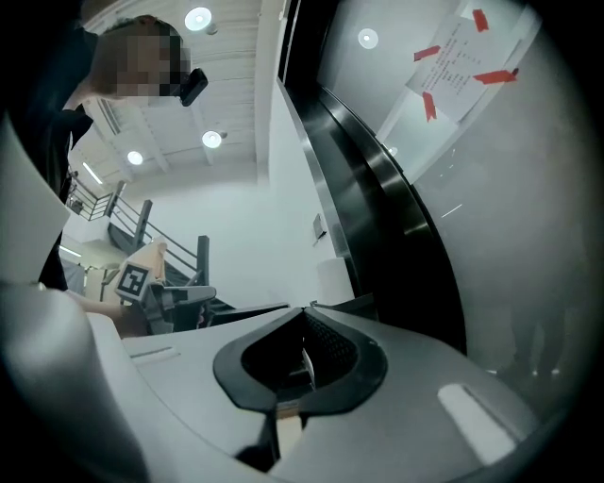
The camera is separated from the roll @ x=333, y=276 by 316 mm.
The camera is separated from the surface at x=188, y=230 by 3349 mm.
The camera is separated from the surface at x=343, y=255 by 366 mm.
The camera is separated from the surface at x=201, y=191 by 3881 mm.
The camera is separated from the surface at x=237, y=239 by 3545 mm.
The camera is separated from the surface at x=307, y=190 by 752 mm.
